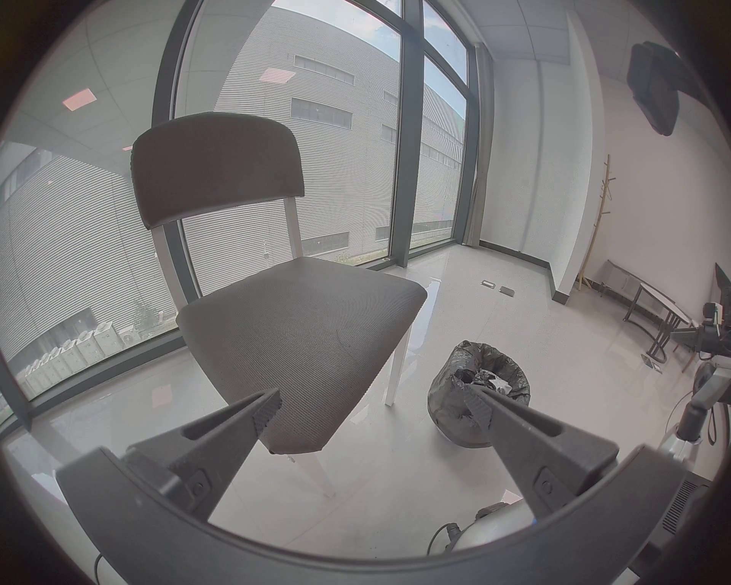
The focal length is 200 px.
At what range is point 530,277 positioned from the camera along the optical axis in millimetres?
1708

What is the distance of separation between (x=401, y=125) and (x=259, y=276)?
1.563 meters

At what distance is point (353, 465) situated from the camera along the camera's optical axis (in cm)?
42.6

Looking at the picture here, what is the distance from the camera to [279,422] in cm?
15.6

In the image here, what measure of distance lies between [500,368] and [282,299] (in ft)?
1.992

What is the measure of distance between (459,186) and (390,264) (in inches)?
68.09

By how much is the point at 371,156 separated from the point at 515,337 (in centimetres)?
145.6

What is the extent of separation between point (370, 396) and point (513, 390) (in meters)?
0.447

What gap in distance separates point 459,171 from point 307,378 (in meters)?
2.918

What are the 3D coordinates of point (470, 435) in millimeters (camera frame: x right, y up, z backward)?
(256, -346, -379)

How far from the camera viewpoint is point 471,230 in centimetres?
244.2

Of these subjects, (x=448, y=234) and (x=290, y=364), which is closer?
(x=290, y=364)

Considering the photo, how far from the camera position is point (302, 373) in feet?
0.677

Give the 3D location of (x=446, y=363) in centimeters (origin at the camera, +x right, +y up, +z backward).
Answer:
(22.8, -19.6, -50.5)

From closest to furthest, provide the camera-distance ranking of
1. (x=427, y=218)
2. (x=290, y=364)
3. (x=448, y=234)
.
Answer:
(x=290, y=364), (x=427, y=218), (x=448, y=234)

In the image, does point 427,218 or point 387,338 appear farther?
point 427,218

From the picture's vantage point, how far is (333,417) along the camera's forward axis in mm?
173

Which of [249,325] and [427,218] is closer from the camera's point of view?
[249,325]

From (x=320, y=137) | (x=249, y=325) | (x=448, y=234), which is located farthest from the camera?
(x=448, y=234)

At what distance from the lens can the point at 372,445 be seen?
1.581 feet

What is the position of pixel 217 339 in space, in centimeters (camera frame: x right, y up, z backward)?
(-21.0, -6.6, -23.9)

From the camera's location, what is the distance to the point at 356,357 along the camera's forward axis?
0.234 m

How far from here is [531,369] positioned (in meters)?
0.713
